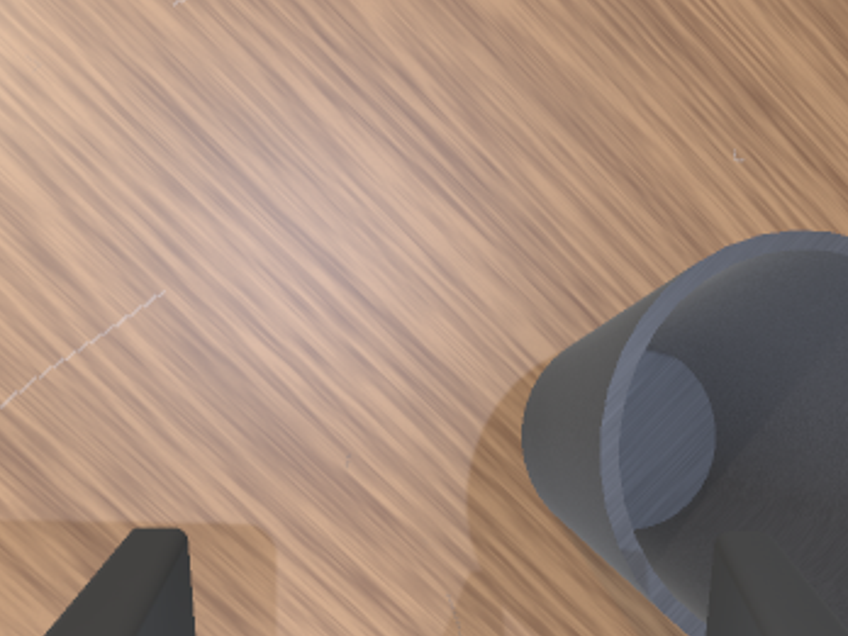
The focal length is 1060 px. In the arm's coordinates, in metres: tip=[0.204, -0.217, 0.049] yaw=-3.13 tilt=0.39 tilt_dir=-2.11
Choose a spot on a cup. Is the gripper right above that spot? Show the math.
Cup: pixel (778, 432)
Going straight down, the gripper lands at: (350, 520)
Offset right in the image ~ 0.086 m
Offset up in the image ~ 0.021 m
Image right, in the arm's axes = (cos(yaw), sin(yaw)) = (cos(-3.13), sin(-3.13)) = (-1.000, -0.012)
Image up, in the arm's axes = (-sin(yaw), cos(yaw)) = (0.012, -1.000)
Move = offset right * image right + offset up * image up = 0.086 * (-1.000, -0.012) + 0.021 * (0.012, -1.000) = (-0.086, -0.022) m
New position = tip + move = (0.204, -0.217) + (-0.086, -0.022) = (0.118, -0.239) m
Length of the move = sqrt((-0.086)**2 + (-0.022)**2) = 0.089 m
Lined up (within 0.02 m)? 0.089 >= 0.02, so no
